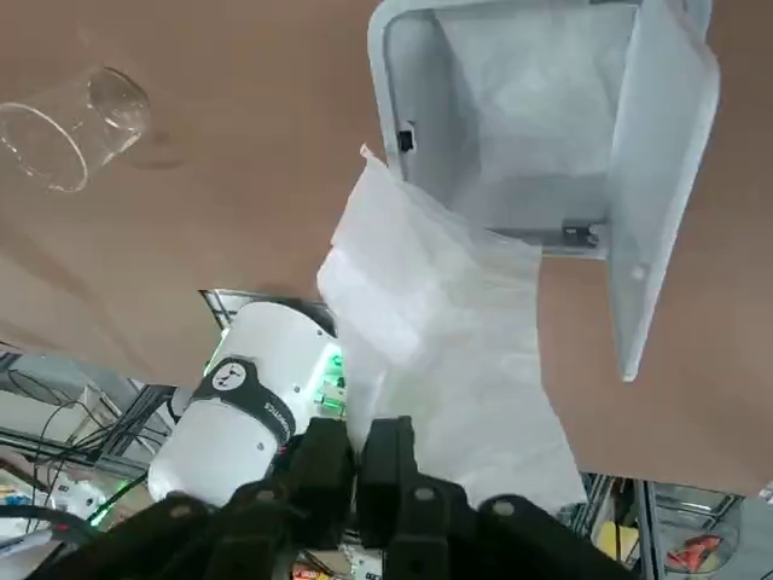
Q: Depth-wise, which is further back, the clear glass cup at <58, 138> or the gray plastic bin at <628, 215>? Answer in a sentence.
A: I'd go with the clear glass cup.
